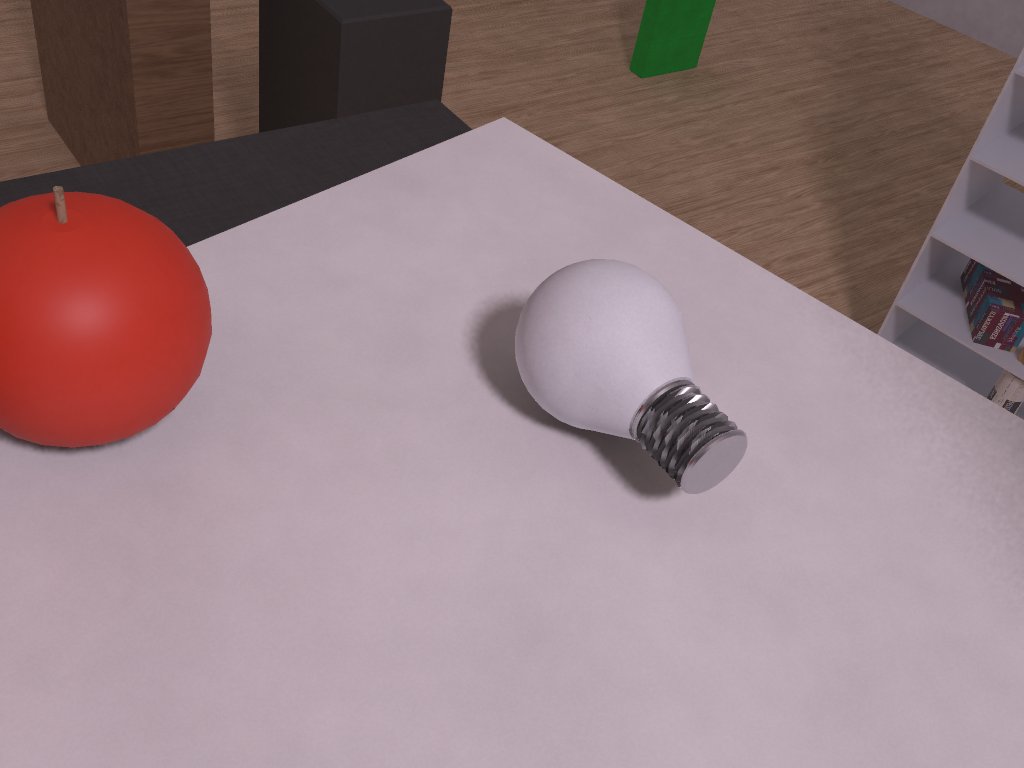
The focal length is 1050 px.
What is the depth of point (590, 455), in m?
0.349
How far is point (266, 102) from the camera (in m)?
1.757
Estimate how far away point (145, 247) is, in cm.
29.0
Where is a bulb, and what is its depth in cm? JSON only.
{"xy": [624, 369], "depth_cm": 31.9}
